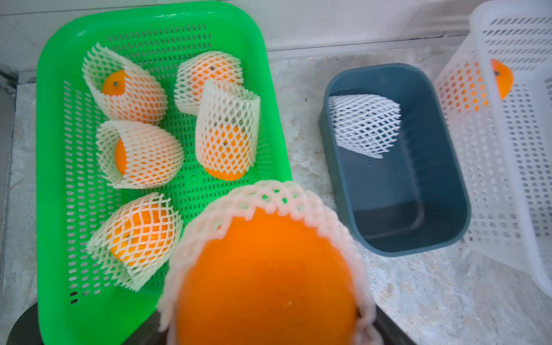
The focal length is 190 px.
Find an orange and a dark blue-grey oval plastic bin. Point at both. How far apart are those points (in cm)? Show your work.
Orange: at (267, 288), depth ~ 6.9 cm
Dark blue-grey oval plastic bin: at (403, 203), depth ~ 30.8 cm
Gap in the image plane ~ 21.4 cm
Depth gap = 30.8 - 6.9 = 23.9 cm
Distance = sqrt(gap in the image plane**2 + depth gap**2) = sqrt(21.4**2 + 23.9**2) = 32.1 cm
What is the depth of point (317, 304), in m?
0.069
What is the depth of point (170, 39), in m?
0.261
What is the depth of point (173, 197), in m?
0.291
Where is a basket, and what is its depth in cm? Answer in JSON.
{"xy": [90, 312], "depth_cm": 20.9}
